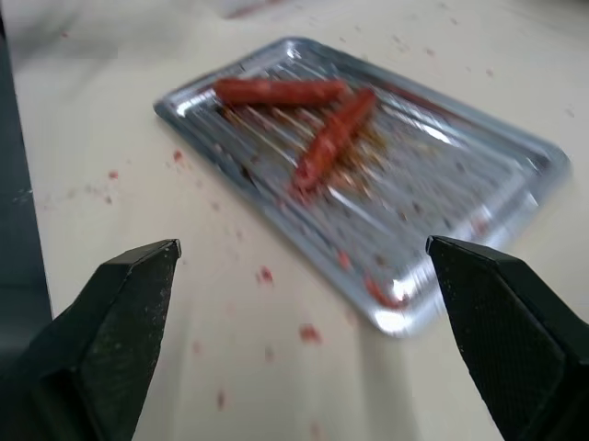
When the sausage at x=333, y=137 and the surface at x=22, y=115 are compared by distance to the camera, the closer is the sausage at x=333, y=137.
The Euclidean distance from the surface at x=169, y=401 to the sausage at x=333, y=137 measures 6.1 inches.
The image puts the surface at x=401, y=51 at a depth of 11.8 inches.
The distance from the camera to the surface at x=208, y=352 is 6.1 inches.
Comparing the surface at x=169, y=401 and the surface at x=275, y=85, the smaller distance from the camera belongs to the surface at x=169, y=401.
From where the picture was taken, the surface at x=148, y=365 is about 3.1 inches away.
